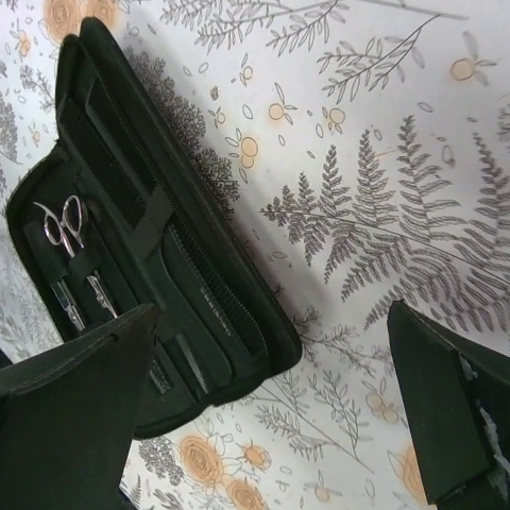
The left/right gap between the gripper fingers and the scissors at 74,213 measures 15 cm to the left.
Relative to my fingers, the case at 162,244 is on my left.
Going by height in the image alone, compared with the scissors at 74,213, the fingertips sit lower.
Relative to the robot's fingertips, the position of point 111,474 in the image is lower.
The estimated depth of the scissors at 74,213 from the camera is 30 cm.
